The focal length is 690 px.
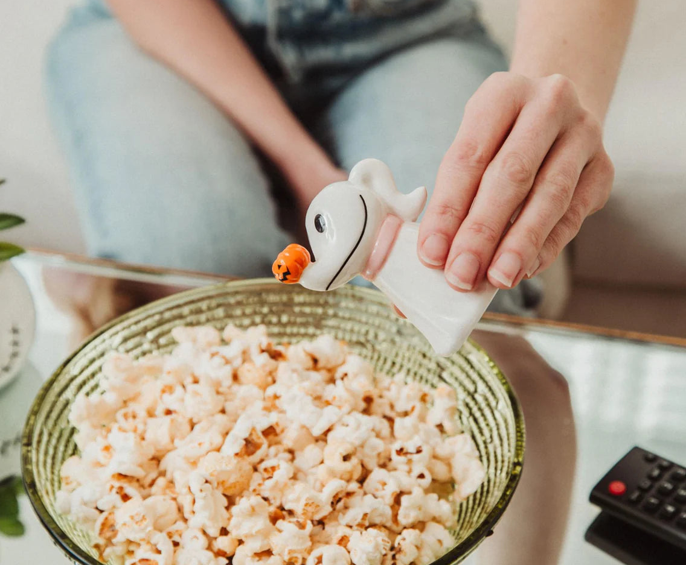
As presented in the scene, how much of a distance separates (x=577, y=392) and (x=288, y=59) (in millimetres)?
672

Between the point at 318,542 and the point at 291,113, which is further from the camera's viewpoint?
the point at 291,113

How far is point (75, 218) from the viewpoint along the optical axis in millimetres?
1435

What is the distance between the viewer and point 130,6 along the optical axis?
3.57ft

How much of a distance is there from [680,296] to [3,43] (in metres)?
1.44

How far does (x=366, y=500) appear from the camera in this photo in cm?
48

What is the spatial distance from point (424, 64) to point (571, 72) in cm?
44

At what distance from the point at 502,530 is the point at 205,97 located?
802mm

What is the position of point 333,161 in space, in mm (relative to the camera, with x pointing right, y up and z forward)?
(-16, 200, 1138)

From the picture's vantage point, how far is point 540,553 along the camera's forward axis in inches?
21.7

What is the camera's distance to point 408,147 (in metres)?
0.97

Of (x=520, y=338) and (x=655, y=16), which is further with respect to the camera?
(x=655, y=16)

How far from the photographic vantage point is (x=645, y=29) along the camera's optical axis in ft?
4.05

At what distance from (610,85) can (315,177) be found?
1.61ft

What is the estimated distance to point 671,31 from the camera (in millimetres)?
1227

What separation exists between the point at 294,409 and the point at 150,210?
512 mm

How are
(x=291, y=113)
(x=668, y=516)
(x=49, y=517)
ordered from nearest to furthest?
(x=49, y=517) < (x=668, y=516) < (x=291, y=113)

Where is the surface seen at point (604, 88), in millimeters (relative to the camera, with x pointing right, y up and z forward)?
(261, 194, 685)

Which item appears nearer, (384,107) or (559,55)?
(559,55)

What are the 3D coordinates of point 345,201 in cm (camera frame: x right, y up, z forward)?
(0, 5, 43)

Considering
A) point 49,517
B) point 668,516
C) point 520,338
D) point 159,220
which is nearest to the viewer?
point 49,517

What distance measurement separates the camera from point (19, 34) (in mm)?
1452

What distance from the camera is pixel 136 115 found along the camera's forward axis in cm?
100
